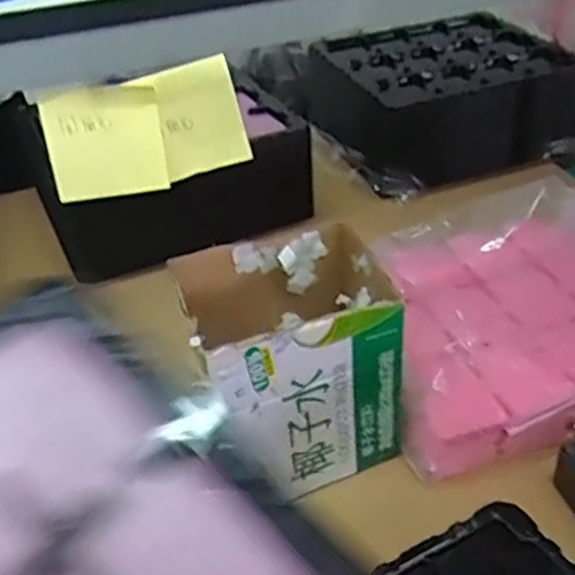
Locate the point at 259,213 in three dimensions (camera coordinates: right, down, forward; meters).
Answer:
(-0.043, -0.114, 1.117)

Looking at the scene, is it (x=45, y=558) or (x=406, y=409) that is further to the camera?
(x=406, y=409)

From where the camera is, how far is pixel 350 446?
2.322 ft

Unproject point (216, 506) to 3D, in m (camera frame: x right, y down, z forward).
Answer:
(-0.036, 0.112, 0.369)

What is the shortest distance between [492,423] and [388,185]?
56.7 cm

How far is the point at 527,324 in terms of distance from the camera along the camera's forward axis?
0.812m

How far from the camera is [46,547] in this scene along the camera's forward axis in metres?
0.338

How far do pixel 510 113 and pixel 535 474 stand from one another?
710 millimetres

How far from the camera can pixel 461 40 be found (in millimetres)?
1322

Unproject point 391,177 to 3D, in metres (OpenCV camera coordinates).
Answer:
(0.166, -0.175, 1.158)

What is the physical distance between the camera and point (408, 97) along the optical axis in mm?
1141

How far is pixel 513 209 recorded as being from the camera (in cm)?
102.5

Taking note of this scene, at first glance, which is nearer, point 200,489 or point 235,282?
point 200,489

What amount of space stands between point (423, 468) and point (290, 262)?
24.4 cm

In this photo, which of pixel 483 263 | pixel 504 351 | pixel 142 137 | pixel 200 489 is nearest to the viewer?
pixel 200 489

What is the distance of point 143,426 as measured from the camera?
37.5 centimetres

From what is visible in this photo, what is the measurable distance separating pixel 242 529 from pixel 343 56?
1.025 metres

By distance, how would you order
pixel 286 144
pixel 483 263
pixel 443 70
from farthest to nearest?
1. pixel 443 70
2. pixel 286 144
3. pixel 483 263

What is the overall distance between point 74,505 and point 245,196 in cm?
79.1

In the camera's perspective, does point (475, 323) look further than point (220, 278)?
Yes

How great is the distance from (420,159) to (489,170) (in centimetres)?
15.0

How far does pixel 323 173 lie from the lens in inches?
51.66

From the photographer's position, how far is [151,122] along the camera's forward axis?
49.8 centimetres
